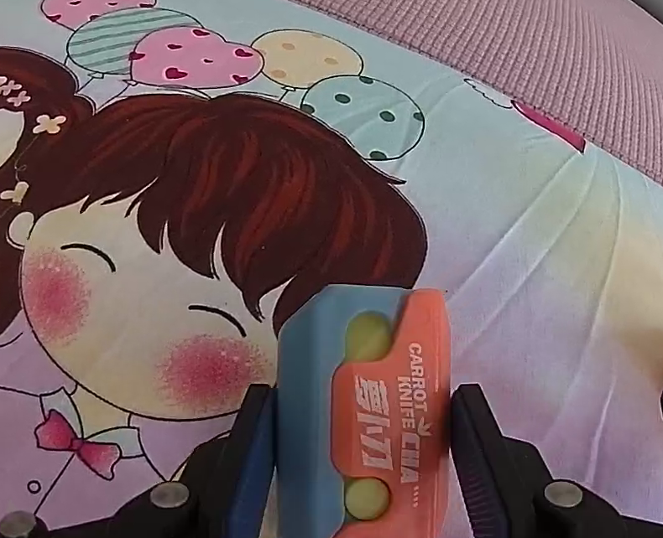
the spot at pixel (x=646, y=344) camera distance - 7.5 inches
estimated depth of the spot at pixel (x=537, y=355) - 6.9 inches
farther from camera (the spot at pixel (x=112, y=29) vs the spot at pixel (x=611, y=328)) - the spot at pixel (x=112, y=29)
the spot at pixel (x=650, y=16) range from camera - 24.3 inches
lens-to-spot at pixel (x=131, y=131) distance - 7.4 inches
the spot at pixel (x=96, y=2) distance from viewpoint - 9.5 inches
